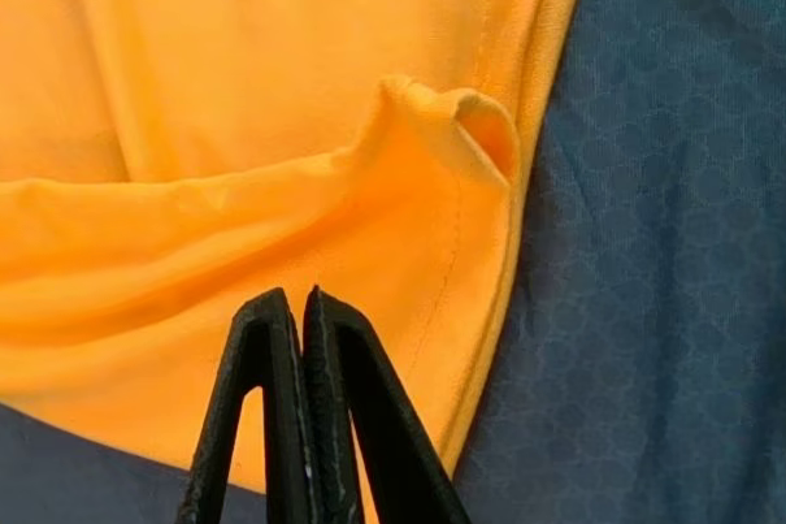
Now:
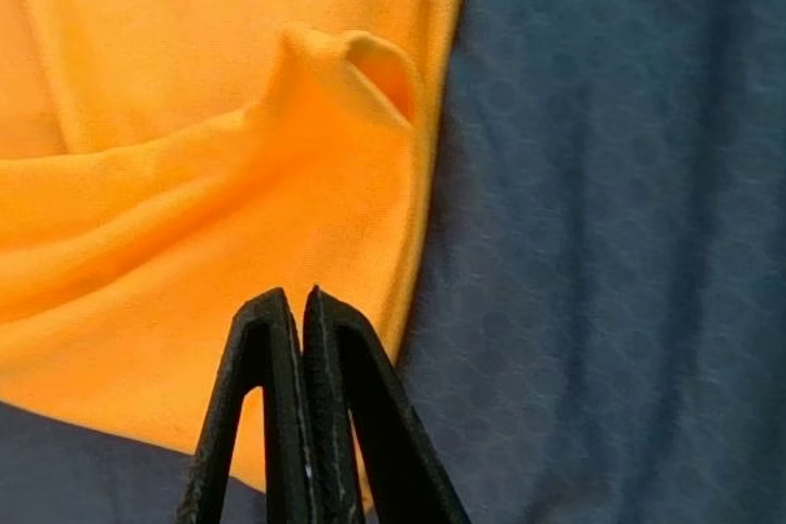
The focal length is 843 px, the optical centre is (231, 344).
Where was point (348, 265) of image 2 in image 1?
[432, 316]
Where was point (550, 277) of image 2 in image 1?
[637, 336]
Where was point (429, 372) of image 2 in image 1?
[507, 424]
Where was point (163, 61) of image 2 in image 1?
[233, 91]
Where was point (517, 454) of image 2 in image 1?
[593, 508]
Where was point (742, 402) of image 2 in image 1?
out of view
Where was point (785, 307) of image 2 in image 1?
out of view
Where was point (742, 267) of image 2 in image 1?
out of view
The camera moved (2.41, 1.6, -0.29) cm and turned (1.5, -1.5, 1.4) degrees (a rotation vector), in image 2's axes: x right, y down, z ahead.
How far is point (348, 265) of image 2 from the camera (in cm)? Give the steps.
In image 1: (432, 316)
Lens distortion: small
With the camera's turn undone = (432, 316) rotated by (-1.5, 1.5, -1.4) degrees = (455, 333)
Disparity in x = 455 - 348 = 107 px
Pixels from centre = 455 - 231 = 224 px
Depth = (focal length * move right - pixels from centre * move ahead) / disparity = (843 * 2.41 - 224 * (-0.29)) / 107 = (2031.63 - (-64.96)) / 107 = 2096.59 / 107 = 19.6 cm
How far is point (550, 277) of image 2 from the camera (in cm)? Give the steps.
In image 1: (637, 336)
Lens distortion: small
With the camera's turn undone = (637, 336) rotated by (-1.5, 1.5, -1.4) degrees = (664, 348)
Disparity in x = 664 - 550 = 114 px
Pixels from centre = 664 - 231 = 433 px
Depth = (focal length * move right - pixels from centre * move ahead) / disparity = (843 * 2.41 - 433 * (-0.29)) / 114 = (2031.63 - (-125.57)) / 114 = 2157.2 / 114 = 18.9 cm
